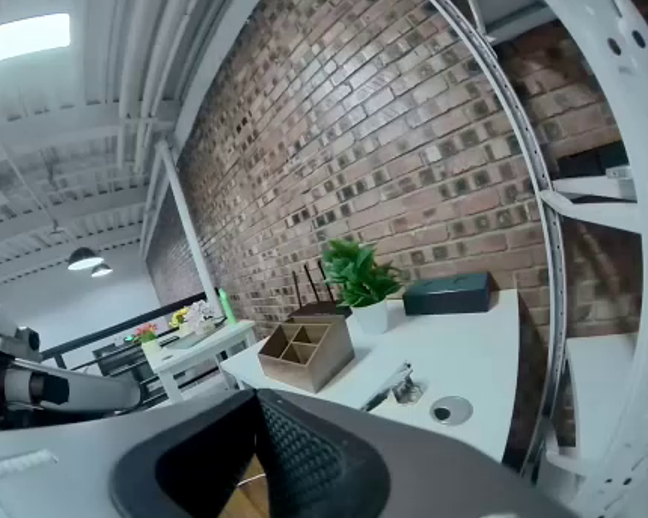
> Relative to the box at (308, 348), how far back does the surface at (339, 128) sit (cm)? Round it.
Approx. 36 centimeters
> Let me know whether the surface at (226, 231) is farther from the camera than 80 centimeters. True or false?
True
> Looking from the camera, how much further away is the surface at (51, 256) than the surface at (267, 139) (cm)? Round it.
Approx. 122 centimeters
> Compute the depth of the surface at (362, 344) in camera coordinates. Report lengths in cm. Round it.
Approx. 61 centimeters
